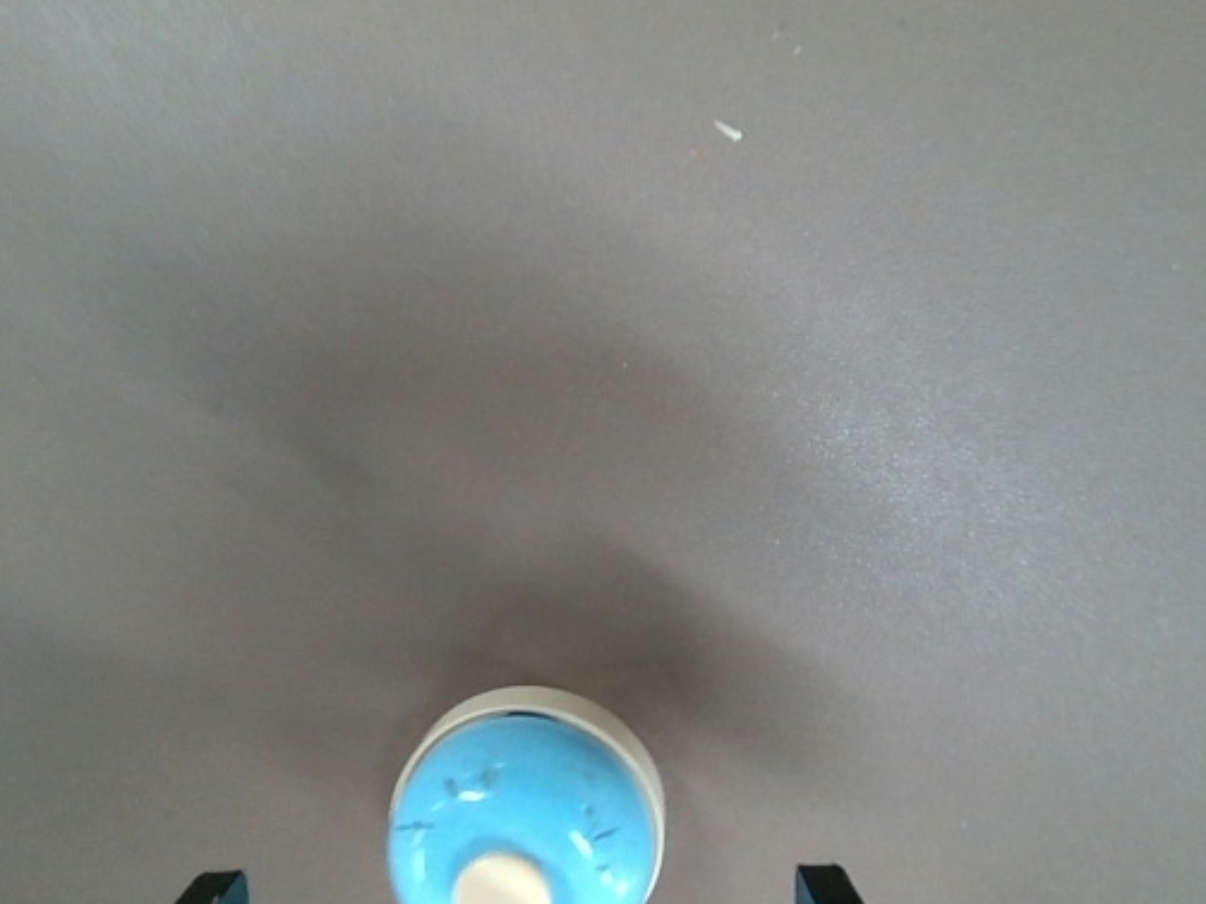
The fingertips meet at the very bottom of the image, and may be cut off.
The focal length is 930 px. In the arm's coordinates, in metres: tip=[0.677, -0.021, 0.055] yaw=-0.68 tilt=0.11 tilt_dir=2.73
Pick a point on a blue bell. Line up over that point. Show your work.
Blue bell: at (526, 842)
Going straight down, the gripper lands at: (540, 829)
Offset right in the image ~ -0.003 m
Offset up in the image ~ -0.003 m
Image right, in the arm's axes = (cos(yaw), sin(yaw)) = (cos(-0.68), sin(-0.68)) = (0.778, -0.629)
Image up, in the arm's axes = (-sin(yaw), cos(yaw)) = (0.629, 0.778)
Move = offset right * image right + offset up * image up = -0.003 * (0.778, -0.629) + (-0.003) * (0.629, 0.778) = (-0.004, 0.000) m
New position = tip + move = (0.677, -0.021) + (-0.004, 0.000) = (0.673, -0.021) m
Length of the move = sqrt((-0.004)**2 + 0.000**2) = 0.004 m
Lined up before the move (within 0.02 m)? 0.004 < 0.02, so yes
